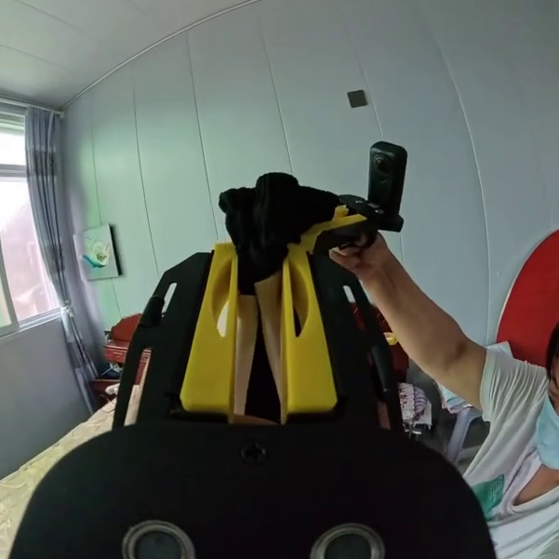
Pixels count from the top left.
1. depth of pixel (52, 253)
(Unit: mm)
2023 mm
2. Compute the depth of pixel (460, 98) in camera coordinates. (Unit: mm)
1271 mm
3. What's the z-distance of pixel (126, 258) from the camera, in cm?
212.7 cm
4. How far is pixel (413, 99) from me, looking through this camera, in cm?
136.0 cm
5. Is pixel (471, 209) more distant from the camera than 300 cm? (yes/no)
No
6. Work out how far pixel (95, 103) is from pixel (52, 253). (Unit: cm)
165.6 cm
